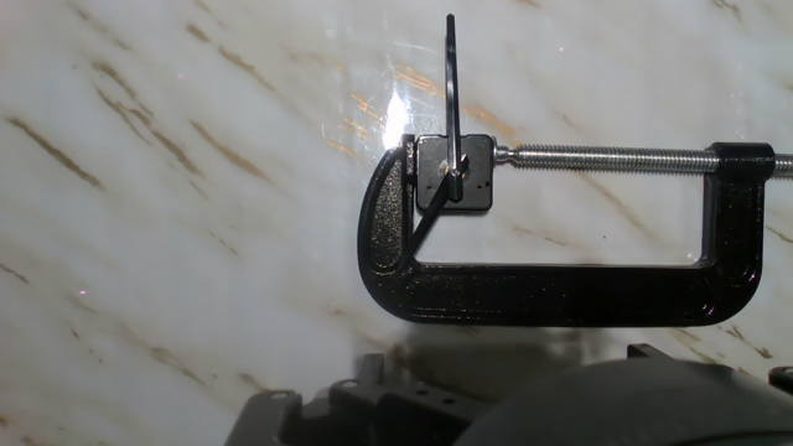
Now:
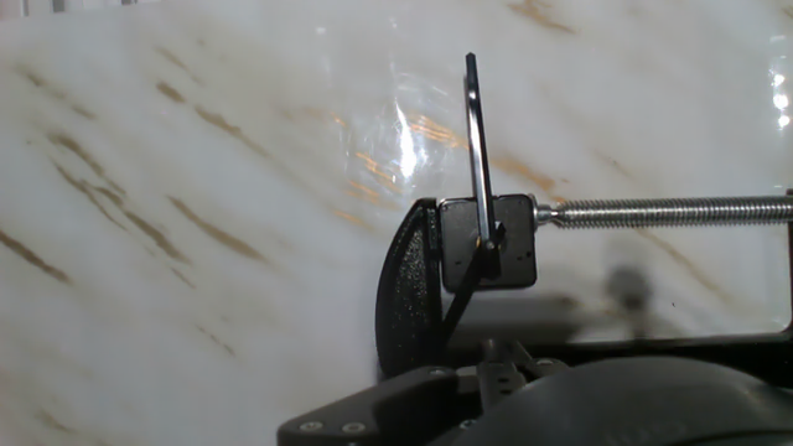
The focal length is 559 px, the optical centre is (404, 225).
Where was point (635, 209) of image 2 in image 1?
[576, 154]
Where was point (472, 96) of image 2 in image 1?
[450, 50]
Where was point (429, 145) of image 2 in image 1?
[412, 92]
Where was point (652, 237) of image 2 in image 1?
[590, 180]
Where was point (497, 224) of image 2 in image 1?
[463, 157]
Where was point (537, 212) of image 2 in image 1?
[496, 151]
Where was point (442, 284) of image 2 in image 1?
[415, 204]
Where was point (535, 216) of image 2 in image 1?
[495, 154]
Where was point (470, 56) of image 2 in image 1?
[450, 16]
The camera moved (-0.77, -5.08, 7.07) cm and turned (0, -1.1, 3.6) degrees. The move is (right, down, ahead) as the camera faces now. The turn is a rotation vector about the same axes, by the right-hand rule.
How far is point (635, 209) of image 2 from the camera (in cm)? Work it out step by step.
In image 1: (576, 154)
Lens distortion: small
Without the rotation = (576, 154) rotated by (0, 1.1, -3.6) degrees = (583, 143)
Shift in y = 143 - 209 = -66 px
Pixels from centre = 143 - 225 = -82 px
Depth = (focal length · move down - pixels from centre · move ahead) / shift = (559 · (-5.08) - (-82) · 7.07) / (-66) = (-2839.72 - (-579.74)) / (-66) = -2259.98 / (-66) = 34.2 cm
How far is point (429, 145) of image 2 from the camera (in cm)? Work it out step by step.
In image 1: (412, 92)
Lens distortion: small
Without the rotation = (412, 92) rotated by (0, 1.1, -3.6) degrees = (414, 91)
Shift in y = 91 - 145 = -54 px
Pixels from centre = 91 - 225 = -134 px
Depth = (focal length · move down - pixels from centre · move ahead) / shift = (559 · (-5.08) - (-134) · 7.07) / (-54) = (-2839.72 - (-947.38)) / (-54) = -1892.34 / (-54) = 35.0 cm
